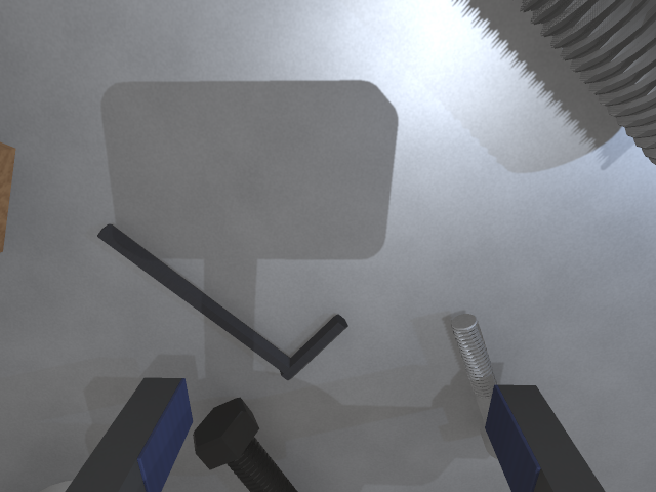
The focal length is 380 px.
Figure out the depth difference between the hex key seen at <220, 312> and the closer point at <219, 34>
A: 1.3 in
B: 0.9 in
B
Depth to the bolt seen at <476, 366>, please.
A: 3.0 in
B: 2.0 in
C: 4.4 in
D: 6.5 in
C
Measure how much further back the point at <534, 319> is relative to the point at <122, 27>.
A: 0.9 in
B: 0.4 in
A
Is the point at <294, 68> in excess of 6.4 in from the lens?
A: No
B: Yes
A
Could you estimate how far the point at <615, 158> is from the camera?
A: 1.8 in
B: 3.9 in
B
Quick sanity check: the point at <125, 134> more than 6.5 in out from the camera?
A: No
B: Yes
A
